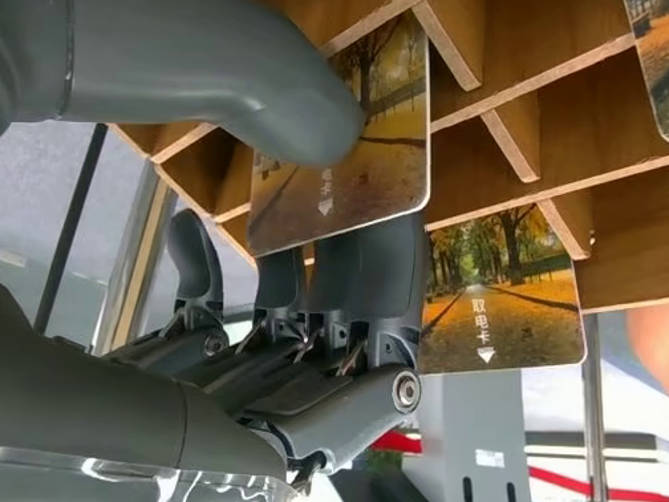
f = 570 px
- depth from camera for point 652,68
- 8.7 cm.
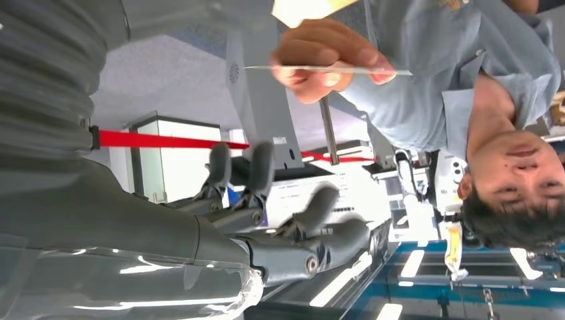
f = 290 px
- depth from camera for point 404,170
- 151.1 cm.
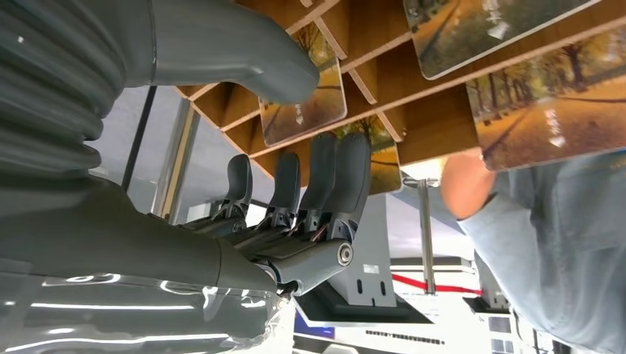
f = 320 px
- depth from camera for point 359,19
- 13.5 cm.
